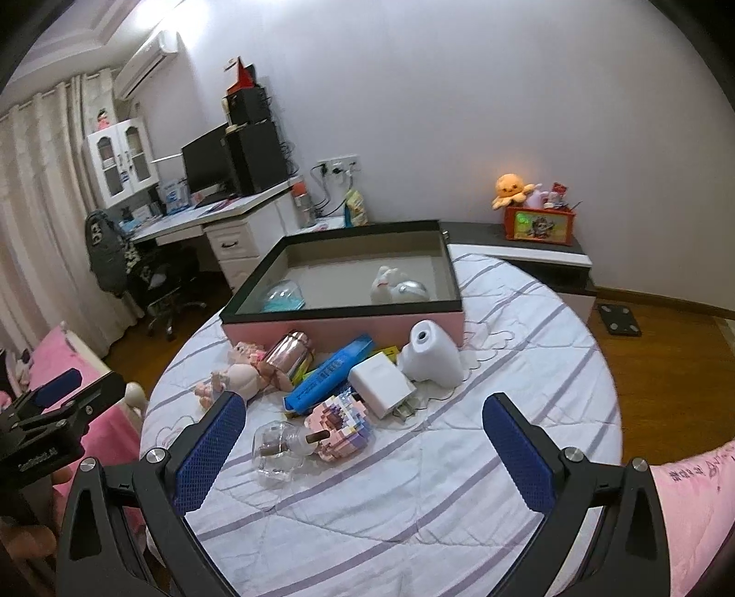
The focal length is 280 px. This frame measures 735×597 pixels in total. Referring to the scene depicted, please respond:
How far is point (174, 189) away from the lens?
1.826 meters

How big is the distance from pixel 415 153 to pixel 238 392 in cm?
136.3

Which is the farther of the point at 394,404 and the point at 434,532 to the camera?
the point at 394,404

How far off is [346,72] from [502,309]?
56.19 inches

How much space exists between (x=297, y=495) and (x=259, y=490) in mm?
34

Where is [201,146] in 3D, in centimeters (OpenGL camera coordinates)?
(-103.7, 98.4, -139.0)

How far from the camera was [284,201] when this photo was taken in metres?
1.411

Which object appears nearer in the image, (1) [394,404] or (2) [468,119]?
(1) [394,404]

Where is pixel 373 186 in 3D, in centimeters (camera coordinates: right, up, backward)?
(3.2, 60.2, -144.7)

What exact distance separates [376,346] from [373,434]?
0.103 metres

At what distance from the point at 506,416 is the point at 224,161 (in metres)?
1.832

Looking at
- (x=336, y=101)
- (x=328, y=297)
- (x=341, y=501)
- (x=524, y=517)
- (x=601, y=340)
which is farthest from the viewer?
(x=336, y=101)

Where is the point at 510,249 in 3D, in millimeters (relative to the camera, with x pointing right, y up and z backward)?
(606, 215, -1089)

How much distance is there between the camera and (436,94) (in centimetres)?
106.7

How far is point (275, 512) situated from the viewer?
166 millimetres

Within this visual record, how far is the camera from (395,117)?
1.196 metres

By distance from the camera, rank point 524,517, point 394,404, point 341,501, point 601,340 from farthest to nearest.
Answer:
1. point 601,340
2. point 394,404
3. point 341,501
4. point 524,517

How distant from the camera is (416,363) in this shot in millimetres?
243

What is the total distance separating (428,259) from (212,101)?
1.918m

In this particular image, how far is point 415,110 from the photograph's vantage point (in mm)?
1150

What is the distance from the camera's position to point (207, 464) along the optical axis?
68 mm

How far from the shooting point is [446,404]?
23.4cm
